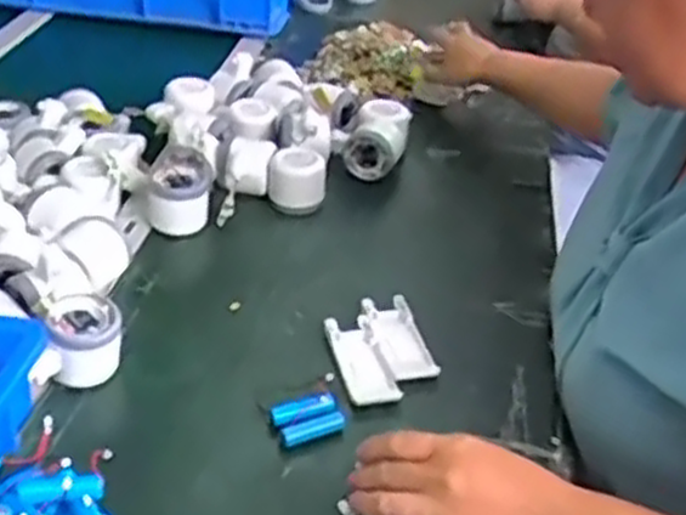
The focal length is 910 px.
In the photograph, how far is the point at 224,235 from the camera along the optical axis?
3.106 feet

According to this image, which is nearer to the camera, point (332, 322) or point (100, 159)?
point (332, 322)

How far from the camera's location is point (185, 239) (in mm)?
921

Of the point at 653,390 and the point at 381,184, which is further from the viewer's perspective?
the point at 381,184

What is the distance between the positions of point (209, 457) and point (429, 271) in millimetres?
317

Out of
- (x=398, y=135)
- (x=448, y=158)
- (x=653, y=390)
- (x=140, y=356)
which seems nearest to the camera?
(x=653, y=390)

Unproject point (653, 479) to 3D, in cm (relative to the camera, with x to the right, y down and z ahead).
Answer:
(21.7, 15.5, 64.4)

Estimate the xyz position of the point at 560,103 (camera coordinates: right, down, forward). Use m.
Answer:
(0.256, -0.181, 1.083)

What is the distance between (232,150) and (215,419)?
0.367 m

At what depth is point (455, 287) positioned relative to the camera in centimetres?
89.1

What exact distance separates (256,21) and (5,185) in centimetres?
62.6

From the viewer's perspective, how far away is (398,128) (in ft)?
3.453

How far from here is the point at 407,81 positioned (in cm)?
127.6

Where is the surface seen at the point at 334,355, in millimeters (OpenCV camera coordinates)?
(-7, 83, 774)

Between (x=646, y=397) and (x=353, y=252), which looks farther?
(x=353, y=252)

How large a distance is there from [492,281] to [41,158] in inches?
19.08

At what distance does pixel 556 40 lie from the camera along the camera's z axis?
1481 mm

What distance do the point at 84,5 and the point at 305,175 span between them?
0.737m

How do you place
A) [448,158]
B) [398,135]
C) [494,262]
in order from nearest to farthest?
1. [494,262]
2. [398,135]
3. [448,158]

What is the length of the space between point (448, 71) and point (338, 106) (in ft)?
0.679

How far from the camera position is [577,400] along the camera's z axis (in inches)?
26.82

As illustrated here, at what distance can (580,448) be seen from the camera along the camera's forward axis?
2.272ft

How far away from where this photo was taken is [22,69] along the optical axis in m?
1.569
